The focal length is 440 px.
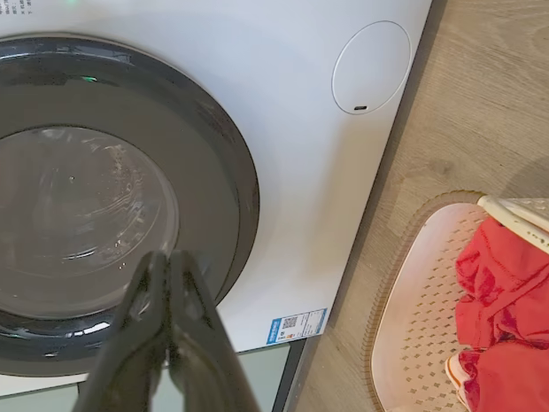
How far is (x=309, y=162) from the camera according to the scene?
0.619 metres

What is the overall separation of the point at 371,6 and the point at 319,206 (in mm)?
272

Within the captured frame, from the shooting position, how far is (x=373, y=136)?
64.8 cm

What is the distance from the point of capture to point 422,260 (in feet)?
1.661

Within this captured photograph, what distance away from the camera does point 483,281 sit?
19.56 inches

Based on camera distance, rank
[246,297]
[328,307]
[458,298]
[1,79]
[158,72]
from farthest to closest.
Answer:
[328,307] > [246,297] > [458,298] > [158,72] > [1,79]

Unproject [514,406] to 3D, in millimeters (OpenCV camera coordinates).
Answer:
(226, 193, 487)

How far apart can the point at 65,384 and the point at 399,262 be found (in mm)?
536

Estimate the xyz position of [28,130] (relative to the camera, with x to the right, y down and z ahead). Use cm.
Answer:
(-26.2, -8.1, 42.5)

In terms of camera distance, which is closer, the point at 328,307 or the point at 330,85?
the point at 330,85

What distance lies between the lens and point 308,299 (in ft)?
2.580

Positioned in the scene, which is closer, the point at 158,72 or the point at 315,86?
the point at 158,72

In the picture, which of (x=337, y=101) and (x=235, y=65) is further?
(x=337, y=101)

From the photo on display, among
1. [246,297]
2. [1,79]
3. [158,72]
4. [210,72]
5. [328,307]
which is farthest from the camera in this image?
[328,307]

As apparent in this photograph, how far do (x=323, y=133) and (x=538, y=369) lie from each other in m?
0.330

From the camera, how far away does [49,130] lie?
0.437 m

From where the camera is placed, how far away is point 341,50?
549mm

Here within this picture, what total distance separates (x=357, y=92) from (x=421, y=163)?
0.142m

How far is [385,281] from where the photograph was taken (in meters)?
0.515

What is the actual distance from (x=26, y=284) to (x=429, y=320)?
0.501 m

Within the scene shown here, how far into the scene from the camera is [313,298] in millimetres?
793

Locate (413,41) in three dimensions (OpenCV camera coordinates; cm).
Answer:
(16.7, -20.4, 59.0)

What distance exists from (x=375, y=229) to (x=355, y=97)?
24.2 centimetres
